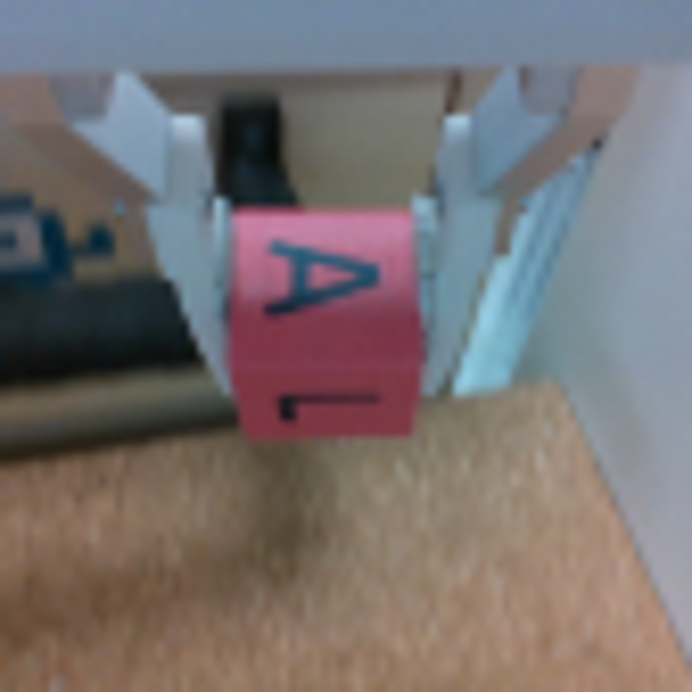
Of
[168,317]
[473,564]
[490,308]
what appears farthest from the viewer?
[490,308]

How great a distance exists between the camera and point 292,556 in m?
0.376

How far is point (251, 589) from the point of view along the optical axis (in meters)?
0.366

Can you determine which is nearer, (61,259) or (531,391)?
(61,259)

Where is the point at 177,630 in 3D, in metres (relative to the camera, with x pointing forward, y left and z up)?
(0.353, 0.072, -0.115)

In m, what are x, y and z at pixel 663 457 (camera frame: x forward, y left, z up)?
(0.370, -0.131, -0.047)

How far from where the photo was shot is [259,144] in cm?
29.5

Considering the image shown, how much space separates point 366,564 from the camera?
1.237ft

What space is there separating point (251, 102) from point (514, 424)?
21.6 centimetres

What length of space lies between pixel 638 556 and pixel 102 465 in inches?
9.69

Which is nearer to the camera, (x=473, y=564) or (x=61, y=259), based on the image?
(x=61, y=259)

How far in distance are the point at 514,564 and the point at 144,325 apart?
213 millimetres

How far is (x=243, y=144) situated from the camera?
0.294 meters

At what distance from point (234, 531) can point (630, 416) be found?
0.183 m

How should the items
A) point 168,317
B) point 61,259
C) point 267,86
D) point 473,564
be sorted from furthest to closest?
1. point 473,564
2. point 61,259
3. point 267,86
4. point 168,317

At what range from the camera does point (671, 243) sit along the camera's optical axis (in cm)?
34.9

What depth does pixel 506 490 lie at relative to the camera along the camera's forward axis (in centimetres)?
40.6

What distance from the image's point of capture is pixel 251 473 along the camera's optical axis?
1.307ft

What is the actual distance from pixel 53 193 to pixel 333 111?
10.2 cm

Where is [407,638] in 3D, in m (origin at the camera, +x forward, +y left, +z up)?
(0.360, -0.022, -0.121)

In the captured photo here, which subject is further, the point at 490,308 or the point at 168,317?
the point at 490,308

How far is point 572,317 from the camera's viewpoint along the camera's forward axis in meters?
0.426

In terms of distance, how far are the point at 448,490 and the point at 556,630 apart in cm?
7.5
